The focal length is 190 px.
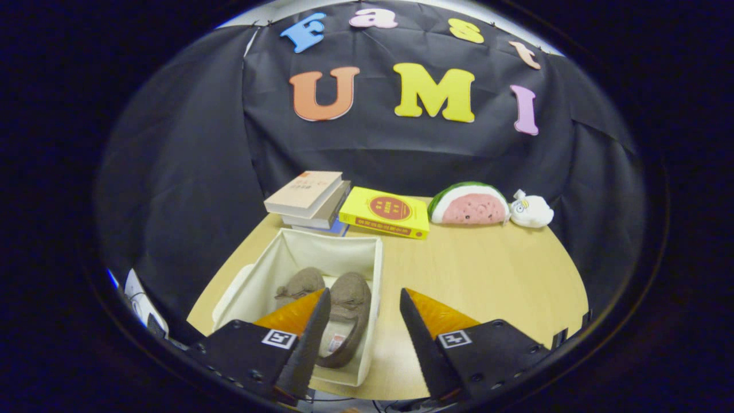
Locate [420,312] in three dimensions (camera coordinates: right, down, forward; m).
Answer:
(0.031, 0.077, 0.099)

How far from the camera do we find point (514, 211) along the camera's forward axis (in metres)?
0.534

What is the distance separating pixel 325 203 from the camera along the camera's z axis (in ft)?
1.787

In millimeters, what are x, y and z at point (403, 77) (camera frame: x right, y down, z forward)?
(133, -636, 573)

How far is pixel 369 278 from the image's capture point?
1.128ft

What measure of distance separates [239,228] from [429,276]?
0.931 meters

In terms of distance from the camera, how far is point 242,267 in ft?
1.263

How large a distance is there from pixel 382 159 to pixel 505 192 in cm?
66.4

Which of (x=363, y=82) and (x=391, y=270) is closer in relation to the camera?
(x=391, y=270)

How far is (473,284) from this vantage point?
352 mm

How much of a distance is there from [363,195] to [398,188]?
11.97 inches

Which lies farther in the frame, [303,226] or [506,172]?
[506,172]

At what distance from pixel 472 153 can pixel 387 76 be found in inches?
21.23

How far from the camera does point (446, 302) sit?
31.8 cm

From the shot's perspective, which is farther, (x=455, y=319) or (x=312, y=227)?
(x=312, y=227)

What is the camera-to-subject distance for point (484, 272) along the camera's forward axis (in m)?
0.378

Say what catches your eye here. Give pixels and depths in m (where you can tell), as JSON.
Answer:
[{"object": "yellow book", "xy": [385, 211], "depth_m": 0.543}, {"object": "storage box", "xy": [321, 246], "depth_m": 0.307}, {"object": "watermelon-slice plush", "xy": [469, 205], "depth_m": 0.515}, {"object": "table", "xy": [487, 269], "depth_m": 0.385}, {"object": "small white plush toy", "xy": [532, 210]}]

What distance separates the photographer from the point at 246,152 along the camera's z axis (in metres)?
0.749
